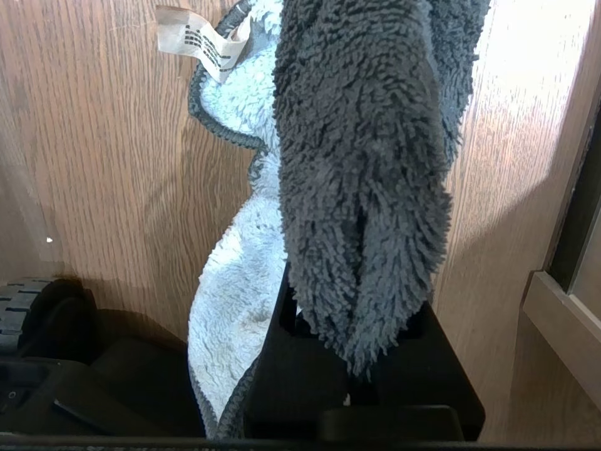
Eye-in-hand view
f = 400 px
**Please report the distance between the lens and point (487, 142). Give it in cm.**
35.3 cm.

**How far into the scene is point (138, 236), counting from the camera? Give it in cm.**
45.8 cm.

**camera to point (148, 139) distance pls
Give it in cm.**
41.0 cm.

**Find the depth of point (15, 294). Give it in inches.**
16.2 in.

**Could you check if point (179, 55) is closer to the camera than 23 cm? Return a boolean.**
False

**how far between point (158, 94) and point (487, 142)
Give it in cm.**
31.1 cm.

